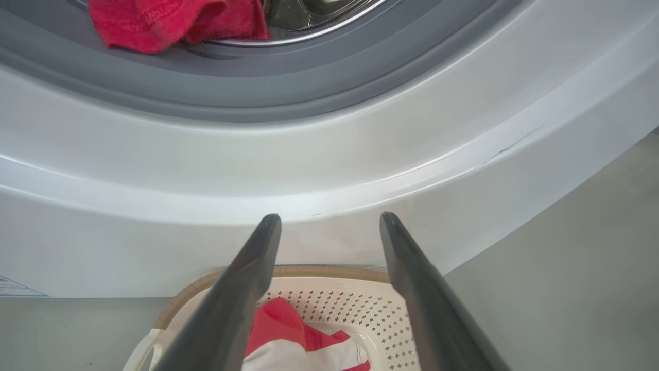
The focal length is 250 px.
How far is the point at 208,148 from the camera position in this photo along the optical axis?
0.621 feet

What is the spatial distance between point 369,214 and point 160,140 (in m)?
0.168

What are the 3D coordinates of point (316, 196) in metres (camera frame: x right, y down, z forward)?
(-0.011, -0.002, 0.214)

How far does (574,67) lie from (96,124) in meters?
0.303

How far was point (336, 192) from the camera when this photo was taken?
212 millimetres

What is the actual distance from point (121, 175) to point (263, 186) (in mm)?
120

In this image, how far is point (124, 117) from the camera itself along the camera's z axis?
0.166m

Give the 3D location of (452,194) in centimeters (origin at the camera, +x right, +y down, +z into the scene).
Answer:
(9.7, -0.3, 19.7)

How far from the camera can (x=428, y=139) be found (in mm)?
179

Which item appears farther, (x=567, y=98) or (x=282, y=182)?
(x=282, y=182)

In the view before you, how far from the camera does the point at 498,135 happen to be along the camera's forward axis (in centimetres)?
16.8

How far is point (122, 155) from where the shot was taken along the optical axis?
0.191 metres

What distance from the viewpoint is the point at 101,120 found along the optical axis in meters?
0.164

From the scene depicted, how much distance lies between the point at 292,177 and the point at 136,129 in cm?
11.6

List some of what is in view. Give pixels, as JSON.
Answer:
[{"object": "grey gasket", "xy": [309, 77]}]

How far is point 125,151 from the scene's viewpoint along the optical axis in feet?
0.616

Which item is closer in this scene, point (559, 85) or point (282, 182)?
point (559, 85)
